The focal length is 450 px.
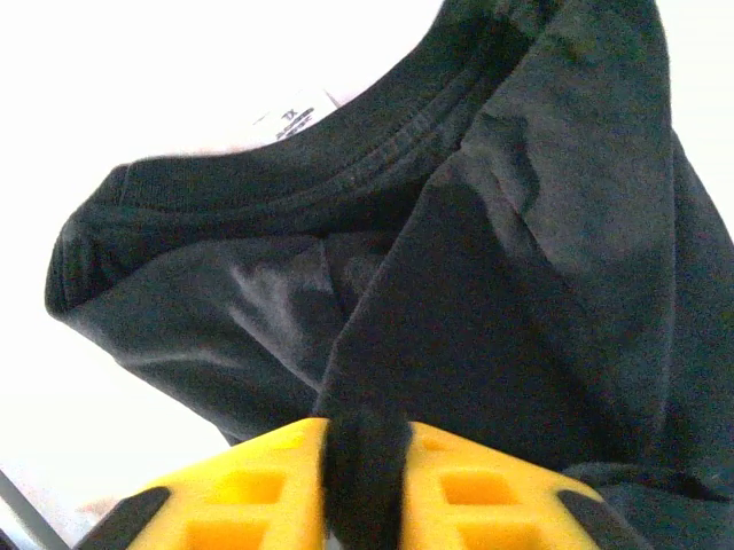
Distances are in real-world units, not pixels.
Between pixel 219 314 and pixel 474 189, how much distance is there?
0.316 feet

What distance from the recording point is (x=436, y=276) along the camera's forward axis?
14.9 centimetres

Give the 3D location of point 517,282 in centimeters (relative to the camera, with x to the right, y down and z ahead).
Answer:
(5.3, 0.1, 15.1)

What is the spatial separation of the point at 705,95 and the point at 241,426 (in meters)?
0.229

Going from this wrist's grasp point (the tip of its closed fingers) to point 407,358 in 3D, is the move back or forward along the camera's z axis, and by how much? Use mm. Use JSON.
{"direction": "forward", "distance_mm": 48}

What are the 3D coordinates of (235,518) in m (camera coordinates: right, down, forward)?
(-0.016, 0.031, 0.059)

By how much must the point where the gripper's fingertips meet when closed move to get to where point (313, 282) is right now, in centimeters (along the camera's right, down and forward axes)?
(-1.6, -3.3, 5.7)

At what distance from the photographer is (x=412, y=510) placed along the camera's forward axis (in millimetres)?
60

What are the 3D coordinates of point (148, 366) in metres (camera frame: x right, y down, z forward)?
(-0.073, 0.030, 0.155)

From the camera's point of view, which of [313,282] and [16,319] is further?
[16,319]

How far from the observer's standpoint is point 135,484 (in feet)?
0.601

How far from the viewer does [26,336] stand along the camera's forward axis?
0.174 metres

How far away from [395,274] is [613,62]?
0.320 ft

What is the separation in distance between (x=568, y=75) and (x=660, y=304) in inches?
3.17

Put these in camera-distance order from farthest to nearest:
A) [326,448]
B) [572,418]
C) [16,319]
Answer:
[16,319], [572,418], [326,448]

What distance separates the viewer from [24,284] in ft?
0.563

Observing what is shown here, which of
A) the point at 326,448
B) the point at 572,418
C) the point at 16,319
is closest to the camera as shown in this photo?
the point at 326,448

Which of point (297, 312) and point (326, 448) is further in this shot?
point (297, 312)

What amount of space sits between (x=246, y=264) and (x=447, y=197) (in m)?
0.072

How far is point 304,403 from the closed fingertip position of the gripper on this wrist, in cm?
7.4

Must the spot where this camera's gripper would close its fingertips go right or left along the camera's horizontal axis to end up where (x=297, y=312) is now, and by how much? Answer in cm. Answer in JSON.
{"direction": "left", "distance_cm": 2.1}

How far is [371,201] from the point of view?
0.161 meters

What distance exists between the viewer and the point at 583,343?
14.9 centimetres

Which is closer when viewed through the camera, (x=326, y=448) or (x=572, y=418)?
(x=326, y=448)

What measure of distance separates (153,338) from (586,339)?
0.472 ft

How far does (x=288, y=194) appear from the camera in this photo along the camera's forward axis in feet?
0.529

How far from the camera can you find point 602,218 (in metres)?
0.145
